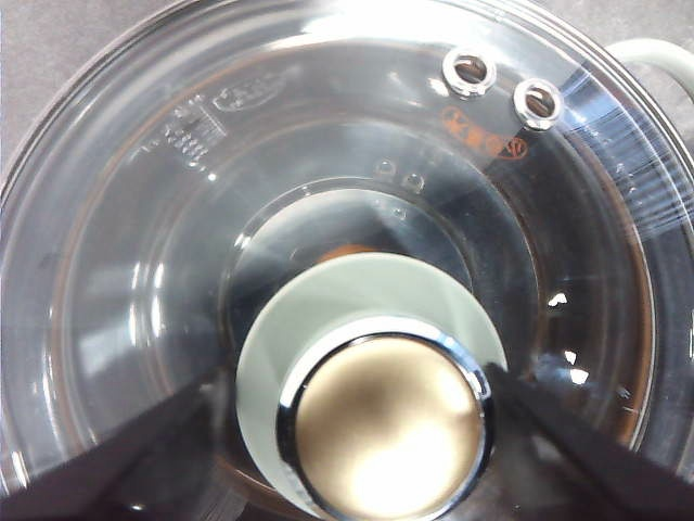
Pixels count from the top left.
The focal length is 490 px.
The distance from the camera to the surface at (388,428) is 3.9 in.
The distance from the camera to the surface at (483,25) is 5.8 in.
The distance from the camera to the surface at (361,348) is 3.9 in.
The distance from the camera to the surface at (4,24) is 11.0 in.
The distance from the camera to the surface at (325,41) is 6.1 in.
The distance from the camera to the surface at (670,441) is 6.7 in.
